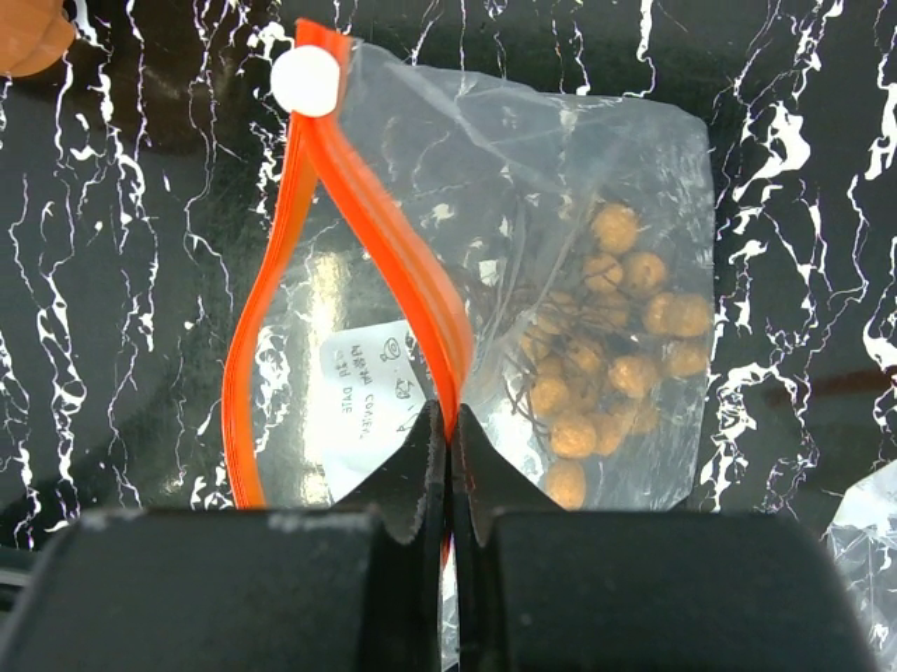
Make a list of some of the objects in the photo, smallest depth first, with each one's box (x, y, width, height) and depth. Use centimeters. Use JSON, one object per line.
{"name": "orange round snack ball", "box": [591, 203, 47, 52], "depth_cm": 32.7}
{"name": "orange round snack ball", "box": [622, 252, 45, 46], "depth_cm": 32.9}
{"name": "orange round snack ball", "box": [583, 253, 41, 40], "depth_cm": 33.1}
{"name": "clear plastic bag", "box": [252, 42, 461, 468], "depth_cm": 33.1}
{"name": "orange round snack ball", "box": [642, 293, 34, 42], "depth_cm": 33.3}
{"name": "orange round snack ball", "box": [667, 294, 45, 43], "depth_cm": 33.4}
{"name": "orange round snack ball", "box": [583, 293, 46, 37], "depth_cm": 33.4}
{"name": "orange round snack ball", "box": [566, 339, 38, 36], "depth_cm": 33.8}
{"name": "orange round snack ball", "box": [520, 326, 31, 38], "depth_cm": 33.8}
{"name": "orange round snack ball", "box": [535, 356, 30, 21], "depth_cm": 33.8}
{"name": "orange round snack ball", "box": [608, 356, 51, 43], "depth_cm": 33.9}
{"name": "orange round snack ball", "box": [663, 342, 46, 35], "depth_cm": 33.9}
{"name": "orange round snack ball", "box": [570, 377, 31, 36], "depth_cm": 34.0}
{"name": "orange round snack ball", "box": [530, 375, 40, 41], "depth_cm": 34.1}
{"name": "orange round snack ball", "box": [551, 412, 45, 47], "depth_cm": 34.3}
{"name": "orange round snack ball", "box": [593, 413, 32, 43], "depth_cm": 34.5}
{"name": "orange round snack ball", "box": [545, 459, 41, 51], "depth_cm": 35.2}
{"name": "white paper slip", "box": [315, 321, 110, 180], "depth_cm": 36.7}

